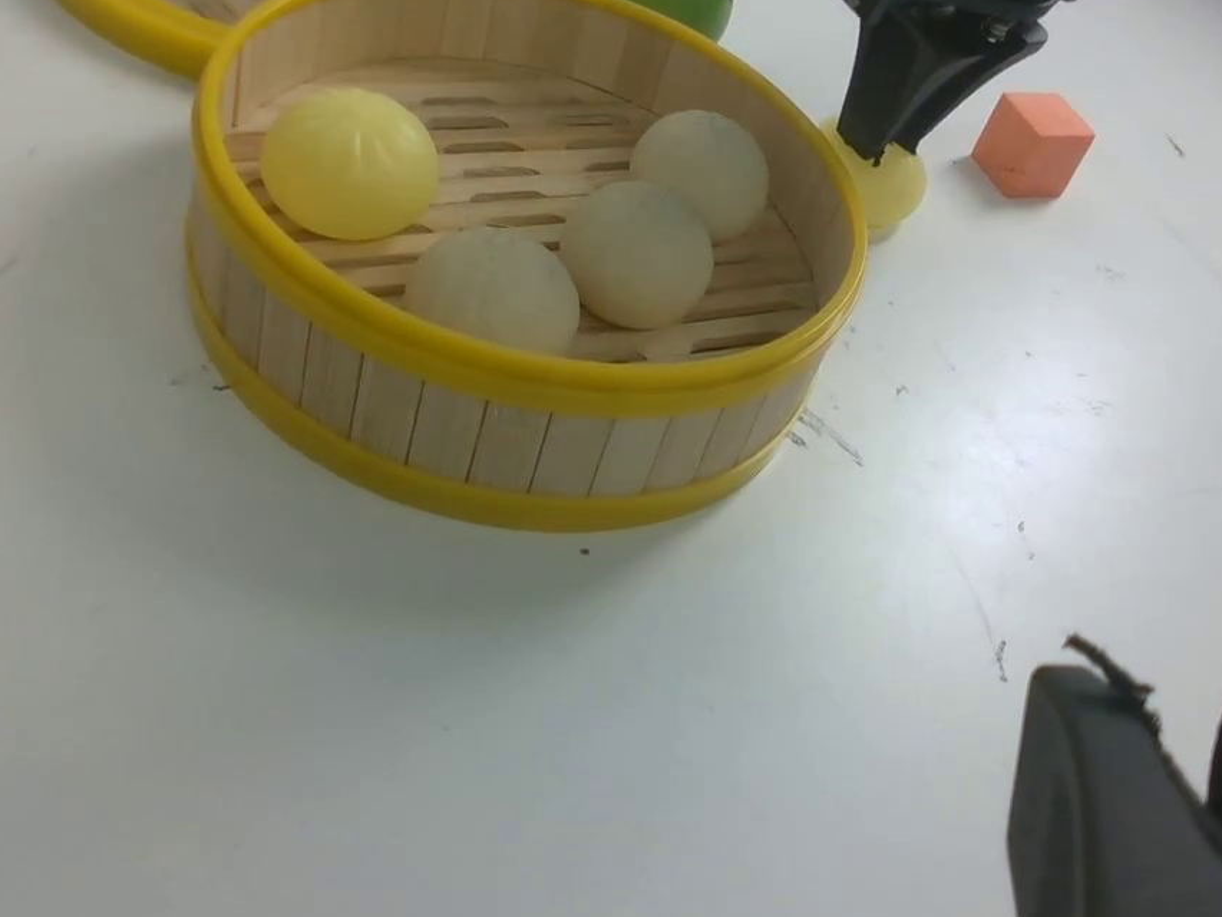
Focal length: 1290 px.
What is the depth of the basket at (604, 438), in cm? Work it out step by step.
True size ≈ 19.7 cm
Edges: (195, 195), (850, 308)
Apparent size = √((850 − 195)² + (308 − 195)²) = 665 px
Distance from the camera = focal length × true size / apparent size = 1290 × 19.7 / 665 = 38.2 cm
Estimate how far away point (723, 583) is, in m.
0.40
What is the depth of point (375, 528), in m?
0.38
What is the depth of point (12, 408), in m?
0.37
